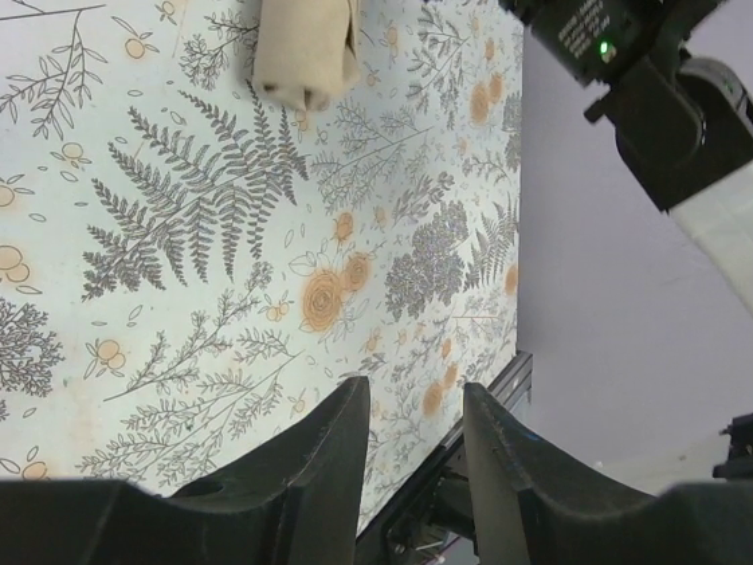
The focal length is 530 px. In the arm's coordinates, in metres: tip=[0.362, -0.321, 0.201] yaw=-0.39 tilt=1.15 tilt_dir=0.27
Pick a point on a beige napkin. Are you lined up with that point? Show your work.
Beige napkin: at (305, 63)
Where the gripper would land, going straight down: (71, 311)
Error right in the image ~ 0.113 m
Error up in the image ~ 0.115 m
Image right, in the arm's axes = (cos(yaw), sin(yaw)) = (cos(-0.39), sin(-0.39)) = (0.925, -0.380)
Image up, in the arm's axes = (-sin(yaw), cos(yaw)) = (0.380, 0.925)
Move = error right * image right + error up * image up = 0.113 * (0.925, -0.380) + 0.115 * (0.380, 0.925) = (0.148, 0.063) m
Goal = tip + move = (0.362, -0.321) + (0.148, 0.063) = (0.510, -0.258) m
Distance to move = sqrt(0.148**2 + 0.063**2) = 0.161 m
Lined up (within 0.02 m)? 0.161 >= 0.02, so no
